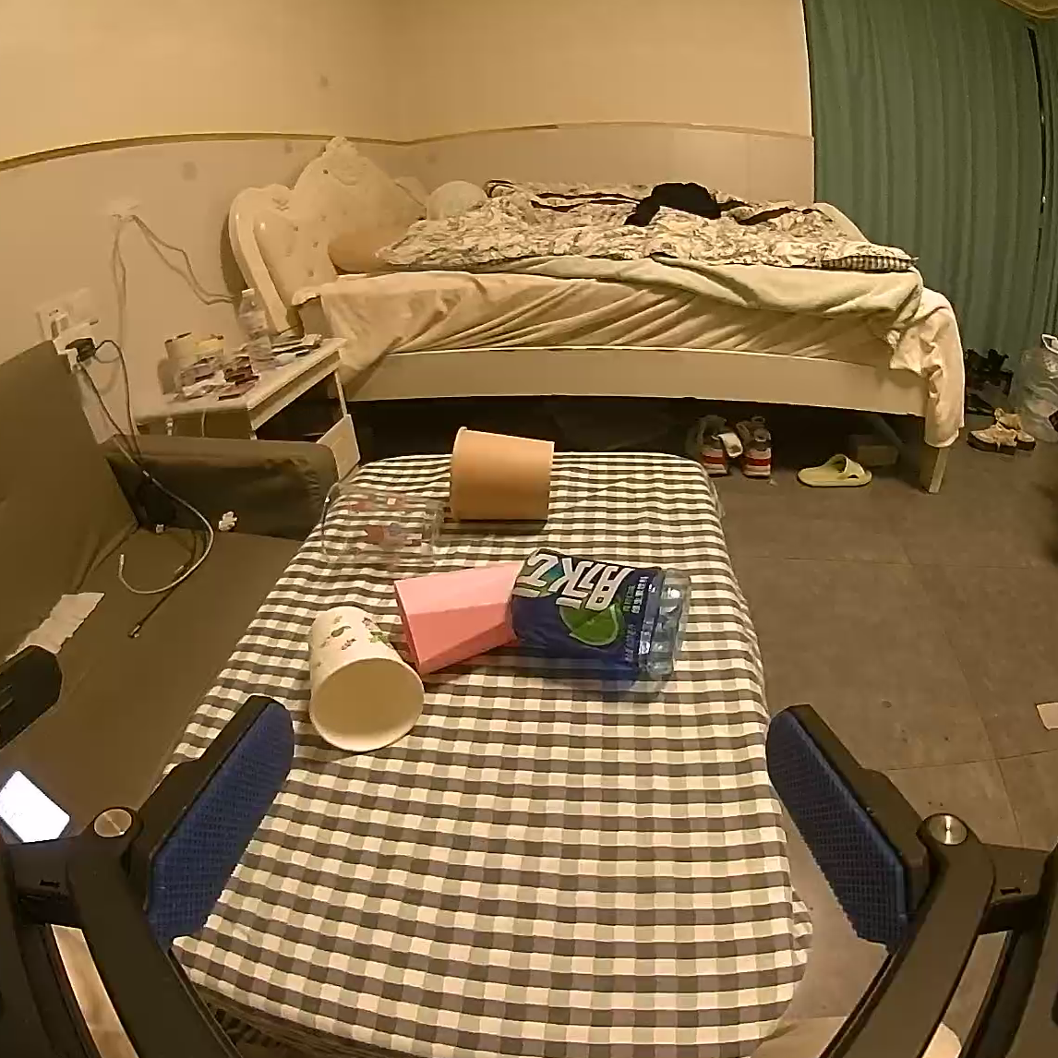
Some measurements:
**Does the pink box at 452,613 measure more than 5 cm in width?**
Yep.

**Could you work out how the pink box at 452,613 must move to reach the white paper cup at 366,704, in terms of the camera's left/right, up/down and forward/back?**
4.9 cm left, 5.2 cm down and 4.2 cm back.

